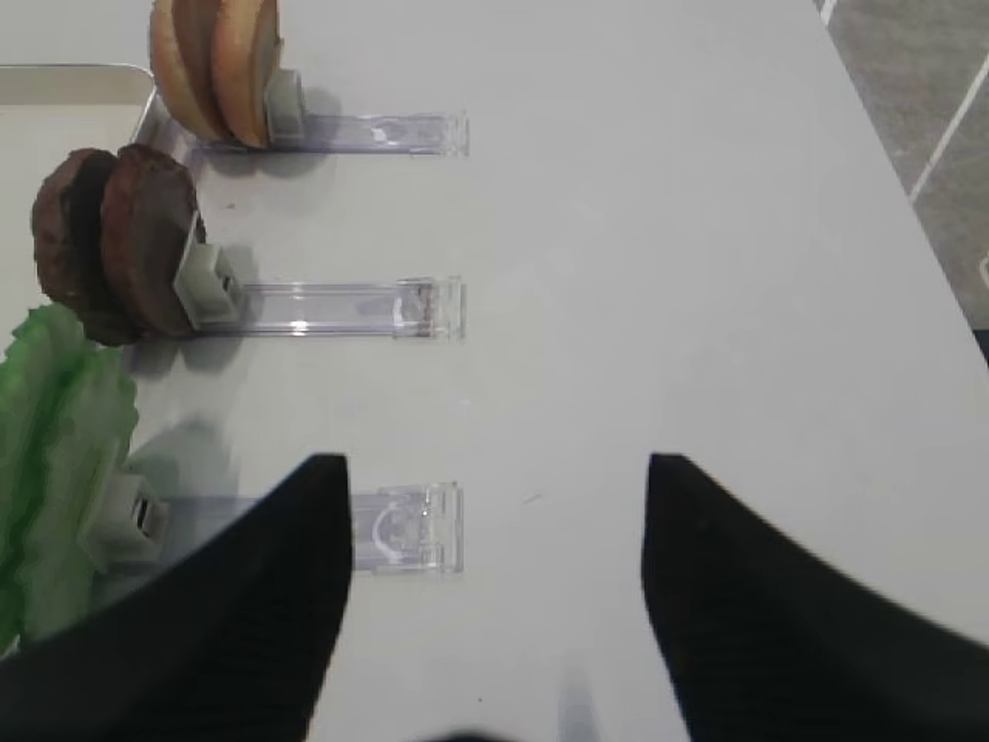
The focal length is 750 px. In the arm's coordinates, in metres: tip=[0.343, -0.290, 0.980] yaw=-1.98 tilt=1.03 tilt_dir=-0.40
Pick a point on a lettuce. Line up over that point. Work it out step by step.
Lettuce: pixel (54, 449)
Going straight down, the gripper lands: below the picture
Error right in the picture ≈ -0.143 m
Error up in the picture ≈ 0.068 m
Picture right, in the arm's axes = (cos(yaw), sin(yaw)) = (cos(-1.98), sin(-1.98)) = (-0.398, -0.917)
Picture up, in the arm's axes = (-sin(yaw), cos(yaw)) = (0.917, -0.398)
Move = error right × picture right + error up × picture up = -0.143 × (-0.398, -0.917) + 0.068 × (0.917, -0.398) = (0.119, 0.104) m
Target = tip + move = (0.343, -0.290) + (0.119, 0.104) = (0.462, -0.186) m
Length of the move = √(0.119² + 0.104²) = 0.158 m
Lined up before the move (within 0.02 m)? 0.158 ≥ 0.02, so no
